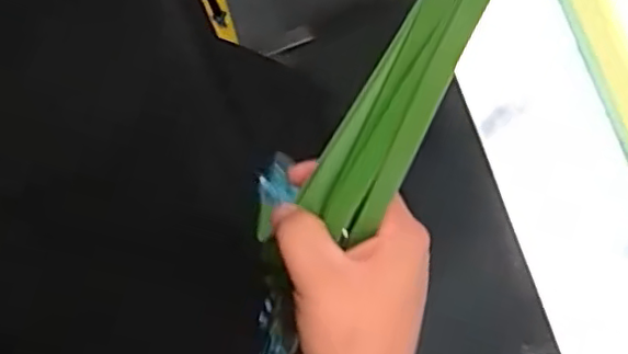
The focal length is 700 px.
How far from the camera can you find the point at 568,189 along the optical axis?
0.78 metres

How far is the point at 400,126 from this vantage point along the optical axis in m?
0.35

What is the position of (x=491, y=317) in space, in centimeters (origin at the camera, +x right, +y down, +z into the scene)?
(38.0, 30.0, 144.9)

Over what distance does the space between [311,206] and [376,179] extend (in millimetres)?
37

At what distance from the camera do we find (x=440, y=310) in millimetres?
1518

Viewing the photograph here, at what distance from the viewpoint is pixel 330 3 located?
4.207 ft

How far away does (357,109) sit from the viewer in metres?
0.36

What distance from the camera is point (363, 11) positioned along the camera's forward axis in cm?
127.3

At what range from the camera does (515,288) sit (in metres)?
1.42

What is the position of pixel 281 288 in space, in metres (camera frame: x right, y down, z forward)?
(-0.018, 0.067, 0.418)

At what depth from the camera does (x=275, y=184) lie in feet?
1.54

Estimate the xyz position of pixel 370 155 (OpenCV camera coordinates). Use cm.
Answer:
(3.0, -1.1, 35.9)

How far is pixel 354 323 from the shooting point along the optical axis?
0.34 meters
